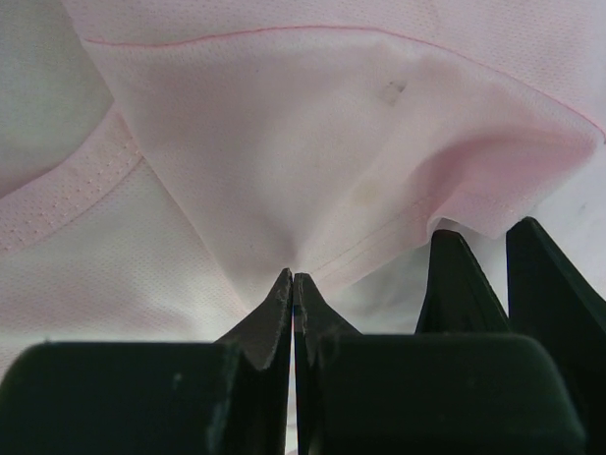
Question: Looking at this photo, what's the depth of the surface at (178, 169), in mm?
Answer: 117mm

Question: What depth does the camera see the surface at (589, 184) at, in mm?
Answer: 221mm

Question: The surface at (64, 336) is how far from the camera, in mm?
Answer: 131mm

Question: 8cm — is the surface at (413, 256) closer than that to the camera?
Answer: Nope

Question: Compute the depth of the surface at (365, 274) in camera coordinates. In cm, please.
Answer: 17.5cm

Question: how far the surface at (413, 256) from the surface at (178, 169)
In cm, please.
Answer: 12.4cm

